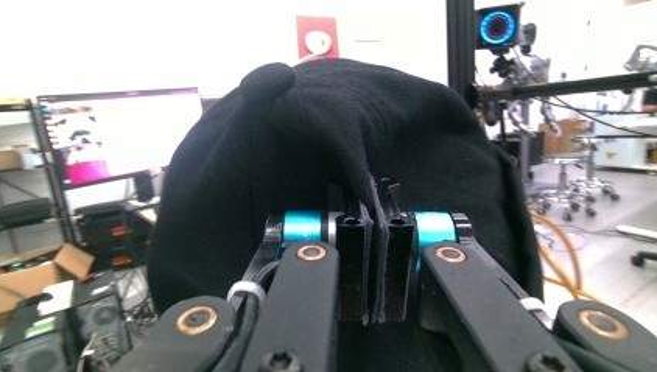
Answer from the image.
So how far away from us is the surface at [83, 61] in this picture?
(1) 240 cm (2) 383 cm (3) 611 cm
Answer: (1) 240 cm
Which is more close to camera, the surface at [235, 162] or the surface at [512, 44]?
(1) the surface at [512, 44] (2) the surface at [235, 162]
Answer: (2) the surface at [235, 162]
Not the pixel distance, the real one: how far is the surface at [83, 61] from the surface at [512, 44]?
(1) 1095 cm (2) 137 cm (3) 547 cm (4) 273 cm
Answer: (4) 273 cm
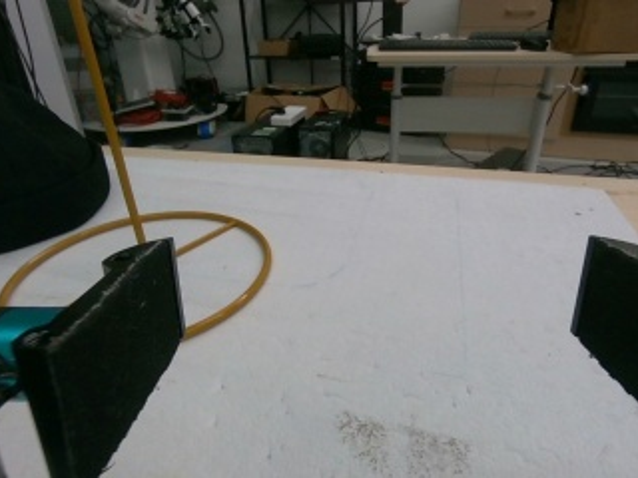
So how far away from us is the surface at [543, 413] in this picture?
(1) 12 cm (2) 18 cm (3) 27 cm (4) 8 cm
Answer: (2) 18 cm
Not the pixel distance, the real one: how far is the surface at [565, 134] from the surface at [266, 58]?
(1) 193 cm (2) 343 cm
Answer: (1) 193 cm
